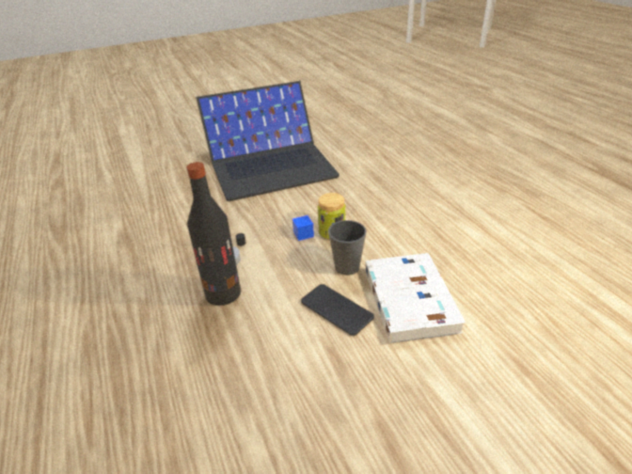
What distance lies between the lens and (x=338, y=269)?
1.004 m

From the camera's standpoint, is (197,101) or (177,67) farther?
(177,67)

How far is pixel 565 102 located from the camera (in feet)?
5.701

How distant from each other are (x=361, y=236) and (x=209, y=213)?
33.5cm

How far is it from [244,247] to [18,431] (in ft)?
1.801

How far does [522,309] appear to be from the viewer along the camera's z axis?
2.965ft

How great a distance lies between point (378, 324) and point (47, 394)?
596 millimetres

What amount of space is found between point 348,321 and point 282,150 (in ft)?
2.457

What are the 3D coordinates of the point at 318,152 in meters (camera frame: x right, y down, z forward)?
(0.008, -0.265, 1.452)

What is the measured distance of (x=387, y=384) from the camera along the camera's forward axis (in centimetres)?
78.1

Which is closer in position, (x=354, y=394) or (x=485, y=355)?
(x=354, y=394)

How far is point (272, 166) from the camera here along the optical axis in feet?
4.549

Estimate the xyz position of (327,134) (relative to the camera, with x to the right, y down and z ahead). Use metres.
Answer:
(0.041, -0.355, 1.589)

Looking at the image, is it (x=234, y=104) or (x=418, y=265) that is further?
(x=234, y=104)

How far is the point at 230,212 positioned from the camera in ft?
4.010

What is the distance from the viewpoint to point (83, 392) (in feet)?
2.597

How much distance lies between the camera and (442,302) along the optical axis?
88.7cm
